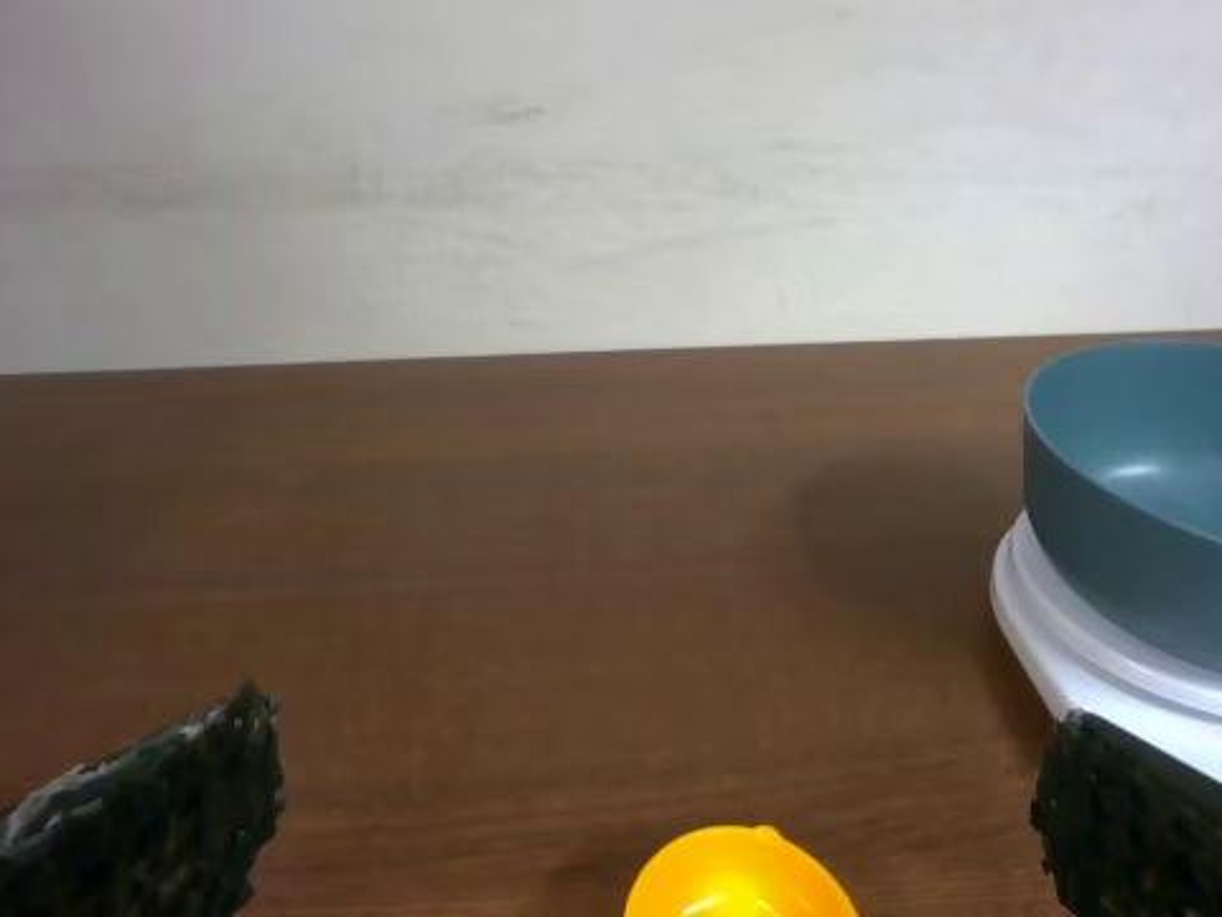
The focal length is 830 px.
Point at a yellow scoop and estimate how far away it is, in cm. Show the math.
Location: (731, 869)
Edge pixels: (640, 871), (828, 871)
Span in the image = 828 − 640 = 188 px
Actual span ≈ 5.1 cm
Depth = focal length × actual span / span in the image = 830 × 5.1 / 188 = 22.5 cm
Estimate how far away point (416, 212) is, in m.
0.563
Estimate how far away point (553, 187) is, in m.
0.562
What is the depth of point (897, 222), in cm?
59.1
